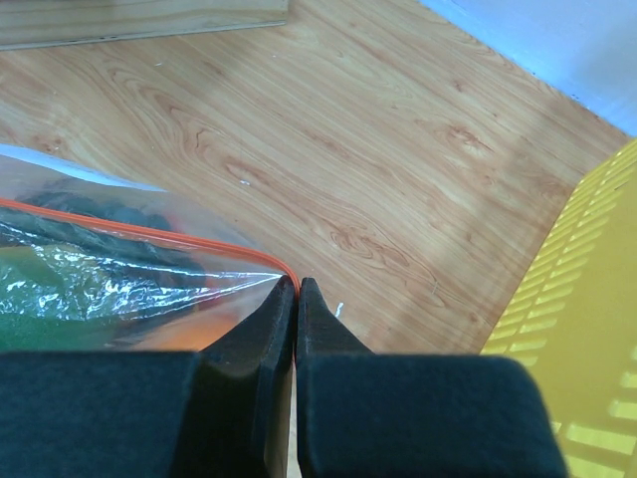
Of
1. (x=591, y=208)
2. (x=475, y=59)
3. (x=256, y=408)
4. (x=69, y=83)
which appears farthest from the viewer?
(x=475, y=59)

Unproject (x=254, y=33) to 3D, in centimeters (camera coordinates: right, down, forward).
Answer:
(-7.0, -23.2, 44.0)

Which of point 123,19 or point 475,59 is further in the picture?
point 475,59

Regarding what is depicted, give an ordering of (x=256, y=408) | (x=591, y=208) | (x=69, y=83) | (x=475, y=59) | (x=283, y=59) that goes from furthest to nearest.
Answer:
(x=475, y=59) > (x=283, y=59) > (x=69, y=83) > (x=591, y=208) > (x=256, y=408)

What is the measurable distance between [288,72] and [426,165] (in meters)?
0.185

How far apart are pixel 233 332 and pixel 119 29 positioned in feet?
1.399

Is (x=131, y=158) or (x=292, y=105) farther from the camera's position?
(x=292, y=105)

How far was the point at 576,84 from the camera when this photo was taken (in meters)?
0.496

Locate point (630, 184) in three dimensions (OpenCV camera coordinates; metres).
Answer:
(0.254, -0.042, 0.309)

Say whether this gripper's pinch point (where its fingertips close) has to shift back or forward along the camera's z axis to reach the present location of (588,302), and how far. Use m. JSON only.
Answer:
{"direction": "forward", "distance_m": 0.094}

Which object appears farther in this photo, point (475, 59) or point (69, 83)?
point (475, 59)

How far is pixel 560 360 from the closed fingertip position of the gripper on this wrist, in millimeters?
178

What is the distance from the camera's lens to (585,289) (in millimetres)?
258

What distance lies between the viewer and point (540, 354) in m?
0.250

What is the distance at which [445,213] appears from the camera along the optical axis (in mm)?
406

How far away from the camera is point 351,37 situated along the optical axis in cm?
46.2

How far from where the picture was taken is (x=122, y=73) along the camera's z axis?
0.396 meters

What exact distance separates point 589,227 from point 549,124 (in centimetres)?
20.9

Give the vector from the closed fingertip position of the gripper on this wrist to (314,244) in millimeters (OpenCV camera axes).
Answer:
(5, -12, 222)

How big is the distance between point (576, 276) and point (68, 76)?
0.491 metres

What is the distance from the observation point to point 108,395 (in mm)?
31

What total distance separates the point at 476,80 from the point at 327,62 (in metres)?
0.187

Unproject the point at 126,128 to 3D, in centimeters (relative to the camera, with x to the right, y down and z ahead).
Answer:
(-18.5, -10.5, 37.7)

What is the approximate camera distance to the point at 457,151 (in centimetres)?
43.4

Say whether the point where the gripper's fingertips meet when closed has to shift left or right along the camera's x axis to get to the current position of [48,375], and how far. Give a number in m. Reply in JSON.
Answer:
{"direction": "left", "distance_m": 0.016}

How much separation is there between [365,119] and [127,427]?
429mm

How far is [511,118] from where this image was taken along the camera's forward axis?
465 millimetres
